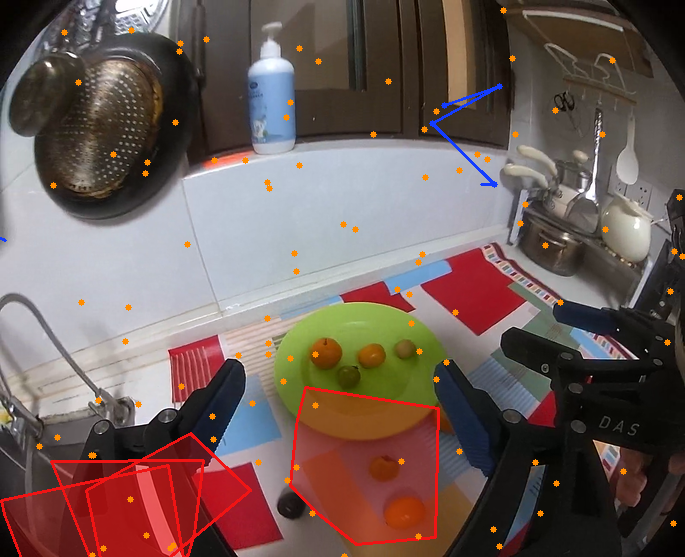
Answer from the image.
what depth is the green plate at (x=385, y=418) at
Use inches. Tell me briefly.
Roughly 10.2 inches.
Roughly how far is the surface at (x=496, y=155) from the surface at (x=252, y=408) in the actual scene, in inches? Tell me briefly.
Close to 25.7 inches.
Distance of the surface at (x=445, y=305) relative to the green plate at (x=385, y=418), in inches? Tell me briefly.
Around 9.5 inches.
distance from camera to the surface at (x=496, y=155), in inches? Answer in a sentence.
The camera is 17.7 inches from the surface at (x=496, y=155).
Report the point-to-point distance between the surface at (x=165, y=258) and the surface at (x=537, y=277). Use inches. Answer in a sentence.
It's about 28.1 inches.
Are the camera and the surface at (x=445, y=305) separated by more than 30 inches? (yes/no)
No.
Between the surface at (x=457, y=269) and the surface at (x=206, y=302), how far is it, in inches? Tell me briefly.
roughly 18.2 inches
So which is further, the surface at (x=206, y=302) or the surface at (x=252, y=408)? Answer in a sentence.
The surface at (x=206, y=302) is the more distant one.
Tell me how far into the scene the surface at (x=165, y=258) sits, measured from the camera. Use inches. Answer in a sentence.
I'd estimate 11.2 inches.
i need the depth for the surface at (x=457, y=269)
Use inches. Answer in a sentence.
The depth is 19.6 inches.
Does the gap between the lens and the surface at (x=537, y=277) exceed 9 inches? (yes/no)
Yes.
